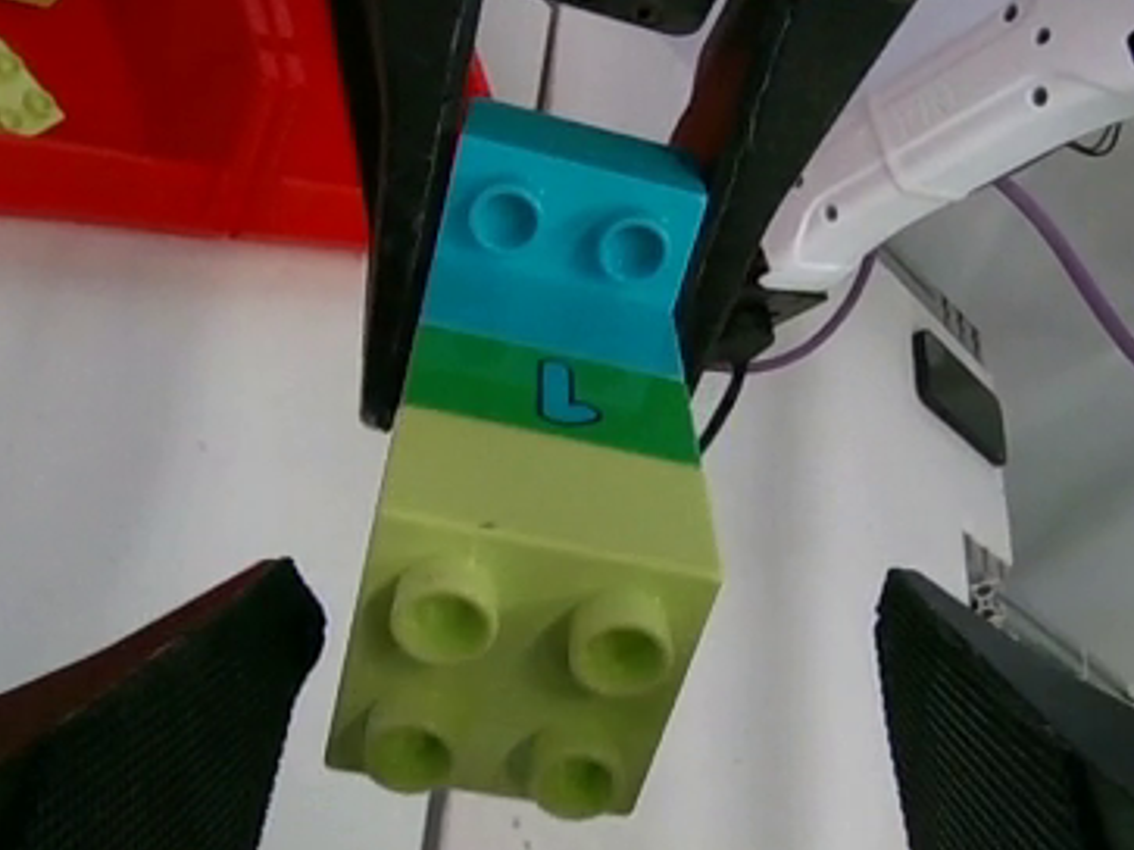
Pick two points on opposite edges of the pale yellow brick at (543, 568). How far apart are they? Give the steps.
Actual size ≈ 3.5 cm
Edge pixels: (496, 790), (570, 442)
Apparent size = √((570 - 496)² + (790 - 442)²) = 356 px
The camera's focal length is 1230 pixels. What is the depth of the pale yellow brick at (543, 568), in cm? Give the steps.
Depth = focal length · actual size / apparent size = 1230 · 3.5 / 356 = 12.1 cm
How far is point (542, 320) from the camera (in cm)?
14.2
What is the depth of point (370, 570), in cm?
10.7
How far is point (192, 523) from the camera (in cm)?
45.5
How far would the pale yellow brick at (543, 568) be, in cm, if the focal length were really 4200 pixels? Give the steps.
Depth = focal length · actual size / apparent size = 4200 · 3.5 / 356 = 41.3 cm
